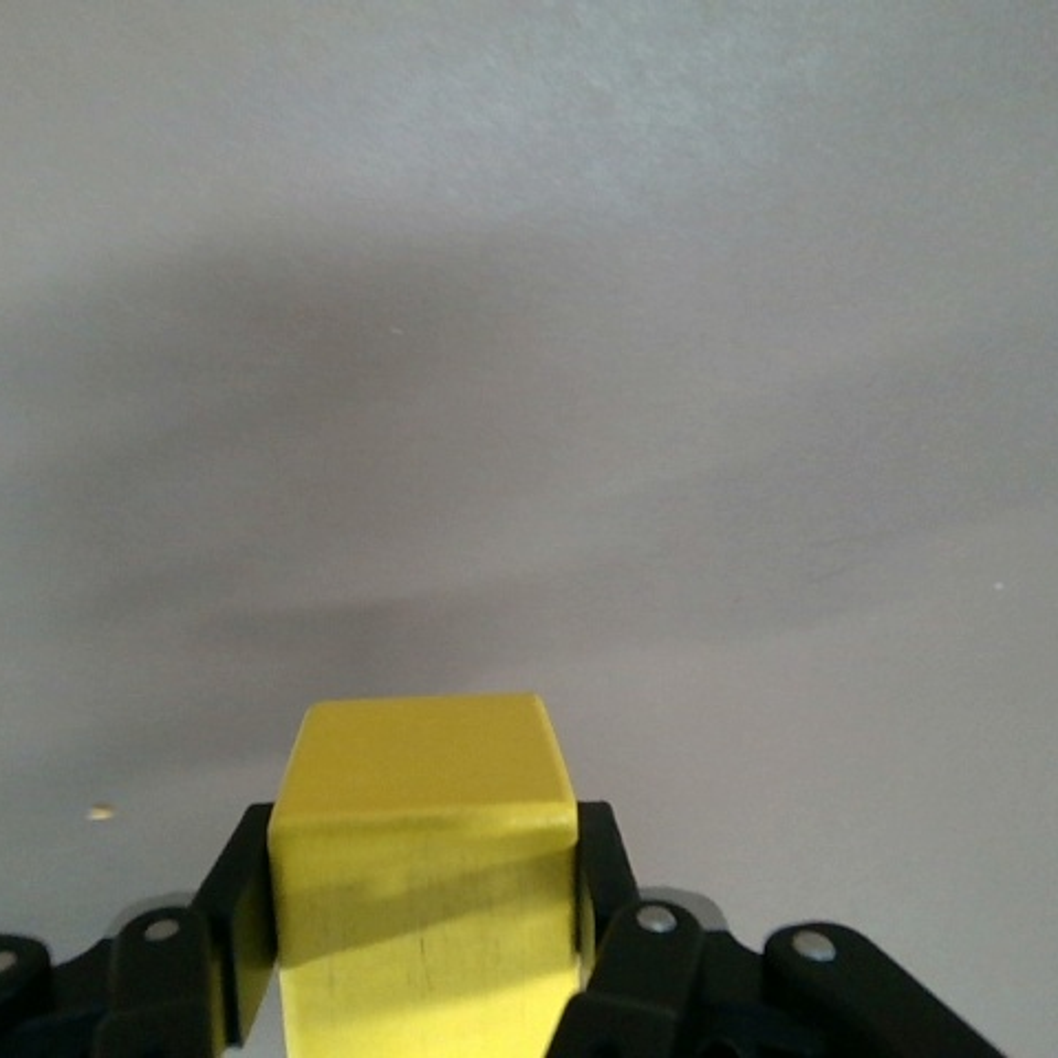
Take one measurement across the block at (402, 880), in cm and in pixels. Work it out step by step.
Actual size ≈ 4.8 cm
Opposite edges: (274, 886), (575, 873)
Apparent size = √((575 - 274)² + (886 - 873)²) = 301 px
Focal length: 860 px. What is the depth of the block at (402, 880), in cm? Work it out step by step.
Depth = focal length · actual size / apparent size = 860 · 4.8 / 301 = 13.7 cm
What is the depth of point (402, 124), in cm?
22.4
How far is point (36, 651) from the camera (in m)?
0.274
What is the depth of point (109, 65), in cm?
21.6
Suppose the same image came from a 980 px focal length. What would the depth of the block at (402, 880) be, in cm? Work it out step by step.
Depth = focal length · actual size / apparent size = 980 · 4.8 / 301 = 15.6 cm
